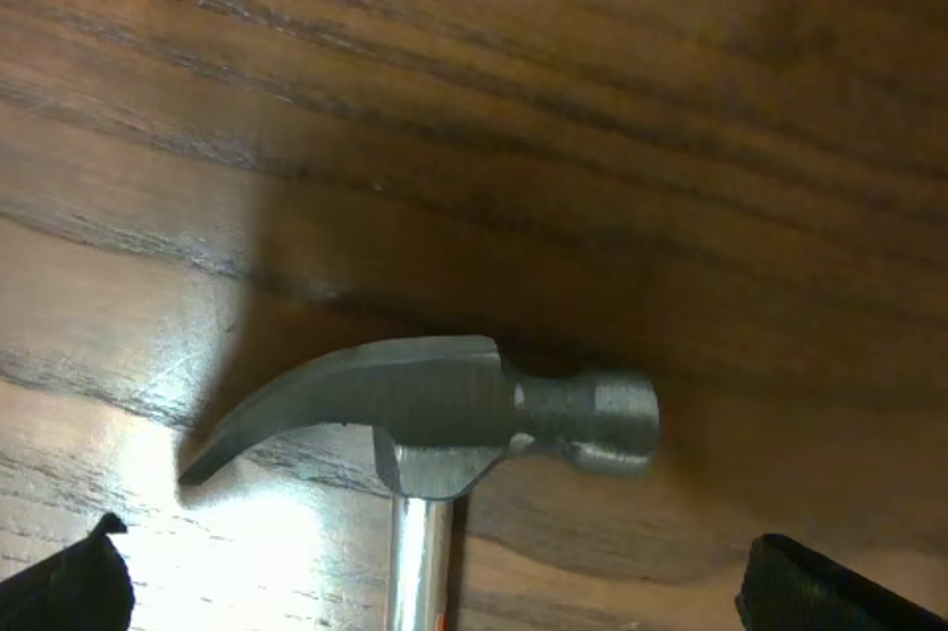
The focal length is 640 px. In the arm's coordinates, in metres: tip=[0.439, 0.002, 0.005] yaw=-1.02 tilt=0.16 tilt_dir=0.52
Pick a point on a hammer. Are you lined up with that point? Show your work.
Hammer: at (456, 404)
Spot straight below the gripper: (428, 533)
Gap right in the picture ≈ 0.004 m
Gap up in the picture ≈ 0.028 m
Picture right, in the arm's axes = (cos(yaw), sin(yaw)) = (cos(-1.02), sin(-1.02)) = (0.523, -0.852)
Picture up, in the arm's axes = (-sin(yaw), cos(yaw)) = (0.852, 0.523)
Move = gap right × picture right + gap up × picture up = 0.004 × (0.523, -0.852) + 0.028 × (0.852, 0.523) = (0.026, 0.011) m
Target = tip + move = (0.439, 0.002) + (0.026, 0.011) = (0.465, 0.013) m
Length of the move = √(0.026² + 0.011²) = 0.028 m
Lined up (within 0.02 m)? 0.028 ≥ 0.02, so no
